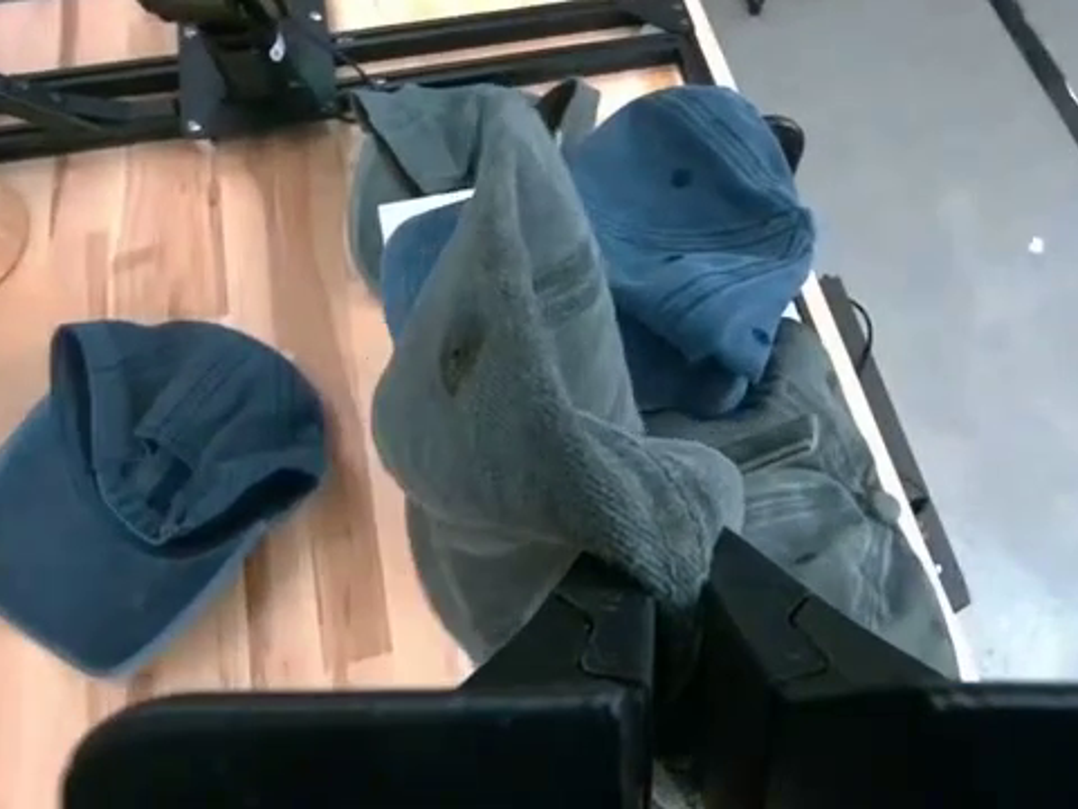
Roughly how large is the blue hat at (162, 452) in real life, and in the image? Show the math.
Real size ≈ 22.6 cm
Edges: (56, 652), (228, 329)
Apparent size = sqrt((228 - 56)^2 + (652 - 329)^2) = 366 px
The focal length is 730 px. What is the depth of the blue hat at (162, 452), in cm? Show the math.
Depth = focal length * real size / apparent size = 730 * 22.6 / 366 = 45.1 cm
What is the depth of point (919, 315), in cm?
157.4
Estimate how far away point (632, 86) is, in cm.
65.7
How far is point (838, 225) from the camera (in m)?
1.66
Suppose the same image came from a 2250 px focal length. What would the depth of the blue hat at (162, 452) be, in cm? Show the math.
Depth = focal length * real size / apparent size = 2250 * 22.6 / 366 = 138.9 cm
